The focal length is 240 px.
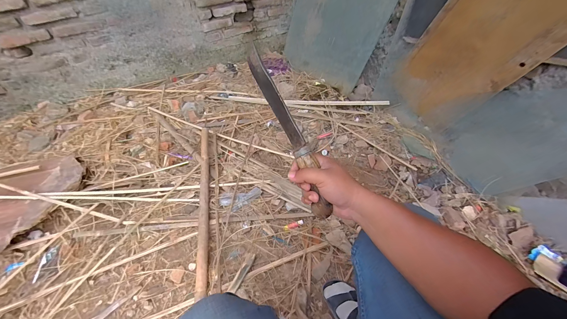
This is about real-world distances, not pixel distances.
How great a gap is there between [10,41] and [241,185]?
129.0 cm

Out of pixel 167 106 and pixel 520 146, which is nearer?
pixel 520 146

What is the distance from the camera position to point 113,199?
95.2 cm

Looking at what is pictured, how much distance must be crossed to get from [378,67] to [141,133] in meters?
1.294

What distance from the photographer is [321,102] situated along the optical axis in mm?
1321

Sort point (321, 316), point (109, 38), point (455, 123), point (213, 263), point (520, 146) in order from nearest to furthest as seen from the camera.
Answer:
point (321, 316), point (213, 263), point (520, 146), point (455, 123), point (109, 38)

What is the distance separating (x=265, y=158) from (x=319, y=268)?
55.0cm

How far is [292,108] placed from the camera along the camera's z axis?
51.31 inches

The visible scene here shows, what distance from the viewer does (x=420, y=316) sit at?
367mm

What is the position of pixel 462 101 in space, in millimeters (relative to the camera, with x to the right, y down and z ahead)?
(774, -249, 1033)

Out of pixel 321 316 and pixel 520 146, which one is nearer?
pixel 321 316

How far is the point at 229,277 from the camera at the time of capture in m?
0.782

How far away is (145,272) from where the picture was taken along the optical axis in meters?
0.802

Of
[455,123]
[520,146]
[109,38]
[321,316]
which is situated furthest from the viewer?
[109,38]

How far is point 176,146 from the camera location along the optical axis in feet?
3.838

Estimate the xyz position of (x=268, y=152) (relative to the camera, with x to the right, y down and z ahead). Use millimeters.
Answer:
(-71, -32, 1148)

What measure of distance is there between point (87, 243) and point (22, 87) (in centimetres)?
97.1

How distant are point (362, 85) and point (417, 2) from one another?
0.471m

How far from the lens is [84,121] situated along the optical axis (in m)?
1.255

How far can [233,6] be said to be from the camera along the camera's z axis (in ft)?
4.731

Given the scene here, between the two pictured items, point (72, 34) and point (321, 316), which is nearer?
point (321, 316)

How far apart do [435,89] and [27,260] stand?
5.674ft

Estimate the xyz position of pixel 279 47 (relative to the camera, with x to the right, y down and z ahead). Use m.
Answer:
(-0.028, -0.785, 1.676)
